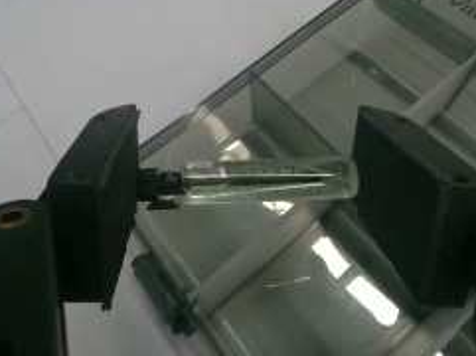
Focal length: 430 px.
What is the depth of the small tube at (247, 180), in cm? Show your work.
Real span ≈ 3.9 cm
Endpoints: (158, 184), (356, 177)
Span in the image = √((356 - 158)² + (184 - 177)²) = 198 px
Depth = focal length × real span / span in the image = 430 × 3.9 / 198 = 8.5 cm
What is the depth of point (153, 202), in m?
0.086
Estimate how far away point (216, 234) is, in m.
0.169
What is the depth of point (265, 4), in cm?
22.5
